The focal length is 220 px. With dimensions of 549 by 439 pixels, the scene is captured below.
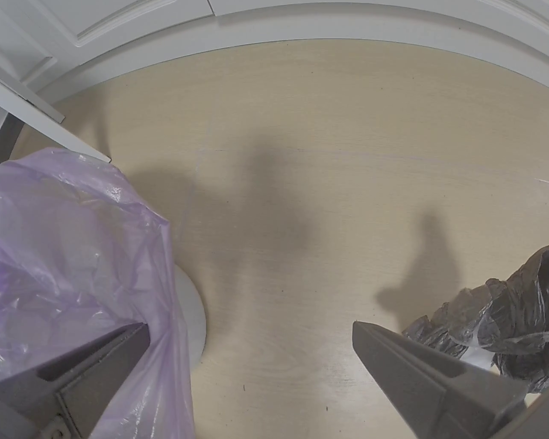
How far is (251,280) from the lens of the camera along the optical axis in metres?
0.266

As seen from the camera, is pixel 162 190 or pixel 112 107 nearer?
pixel 162 190

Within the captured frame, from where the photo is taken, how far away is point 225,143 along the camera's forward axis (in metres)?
0.321

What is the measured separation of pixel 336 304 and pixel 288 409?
14.1cm

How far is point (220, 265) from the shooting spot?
27.6 cm

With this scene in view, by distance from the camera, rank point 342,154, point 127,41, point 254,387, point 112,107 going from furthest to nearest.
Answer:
1. point 112,107
2. point 127,41
3. point 342,154
4. point 254,387

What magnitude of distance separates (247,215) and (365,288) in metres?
0.170

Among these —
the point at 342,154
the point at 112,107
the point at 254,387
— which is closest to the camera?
the point at 254,387

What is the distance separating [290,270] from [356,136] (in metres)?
0.203

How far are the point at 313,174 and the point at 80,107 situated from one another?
26.47 inches

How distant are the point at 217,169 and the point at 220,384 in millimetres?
294

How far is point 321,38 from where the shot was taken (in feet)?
1.150

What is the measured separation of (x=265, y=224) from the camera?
0.281 meters

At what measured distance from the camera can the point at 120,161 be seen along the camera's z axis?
1.155ft

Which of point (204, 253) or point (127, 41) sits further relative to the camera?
point (127, 41)

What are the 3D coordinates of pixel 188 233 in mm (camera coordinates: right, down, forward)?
(-120, 20, 294)

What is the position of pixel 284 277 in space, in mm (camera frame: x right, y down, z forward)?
(13, 69, 261)

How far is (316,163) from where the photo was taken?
0.954 ft

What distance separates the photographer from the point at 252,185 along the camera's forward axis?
0.297 metres

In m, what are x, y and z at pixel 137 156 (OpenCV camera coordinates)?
(-0.247, -0.116, 0.347)

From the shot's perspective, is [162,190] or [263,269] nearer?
[263,269]

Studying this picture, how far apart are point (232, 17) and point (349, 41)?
0.726 ft

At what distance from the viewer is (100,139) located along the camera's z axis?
38.3cm
